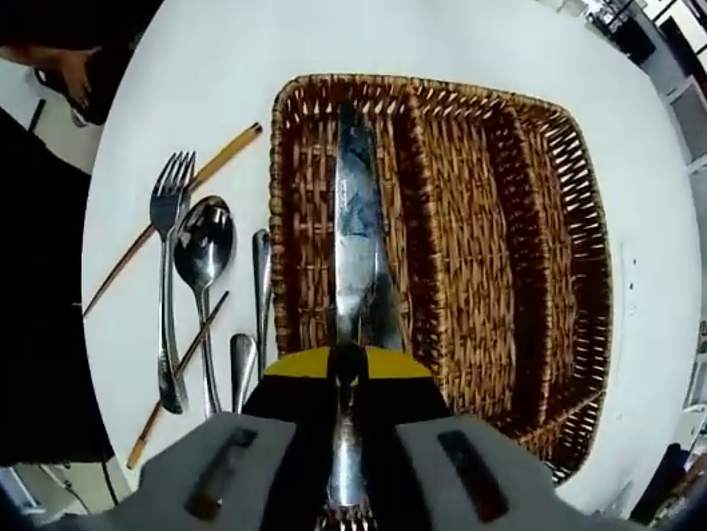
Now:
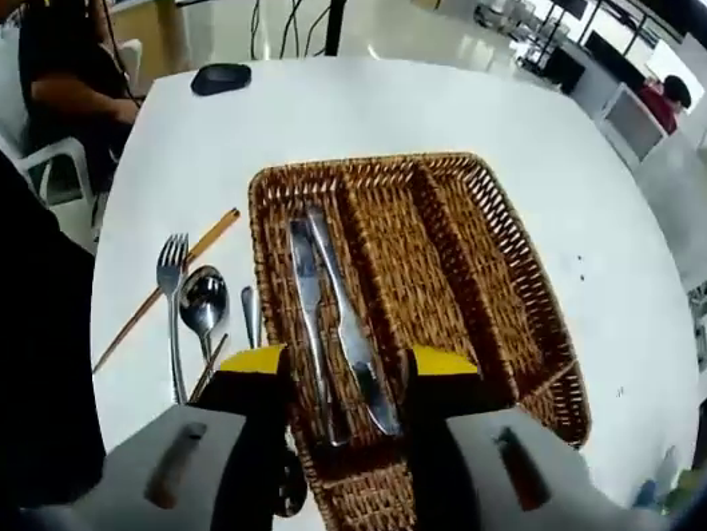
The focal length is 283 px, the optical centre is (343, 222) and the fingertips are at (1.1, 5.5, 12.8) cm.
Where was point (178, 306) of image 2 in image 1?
[174, 248]
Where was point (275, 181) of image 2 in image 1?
[314, 93]
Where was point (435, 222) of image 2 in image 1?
[511, 183]
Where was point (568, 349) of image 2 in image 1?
[603, 375]
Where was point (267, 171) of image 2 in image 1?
[304, 80]
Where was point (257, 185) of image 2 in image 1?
[287, 97]
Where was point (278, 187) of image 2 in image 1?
[317, 101]
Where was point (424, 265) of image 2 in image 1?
[487, 234]
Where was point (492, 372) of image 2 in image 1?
[526, 383]
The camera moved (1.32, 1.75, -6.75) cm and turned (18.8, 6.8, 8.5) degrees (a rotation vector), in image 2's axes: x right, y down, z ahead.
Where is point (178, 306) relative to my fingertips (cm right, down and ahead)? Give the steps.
In image 1: (174, 248)
Lens distortion: too large to triangulate
Depth by eye ≈ 21.3 cm
Right of the camera ≈ -14.7 cm
Down from the camera ≈ 7.5 cm
Offset = (right, down, depth) - fingertips = (-14.7, 7.5, 21.3) - (1.1, 5.5, 12.8) = (-15.8, 2.0, 8.5) cm
Between the fingers? no
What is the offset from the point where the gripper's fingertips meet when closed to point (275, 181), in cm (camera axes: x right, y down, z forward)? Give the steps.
In image 1: (314, 93)
Lens distortion: too large to triangulate
Depth by eye ≈ 25.4 cm
Right of the camera ≈ -6.2 cm
Down from the camera ≈ -3.8 cm
Offset = (right, down, depth) - fingertips = (-6.2, -3.8, 25.4) - (1.1, 5.5, 12.8) = (-7.3, -9.3, 12.6) cm
Between the fingers? no
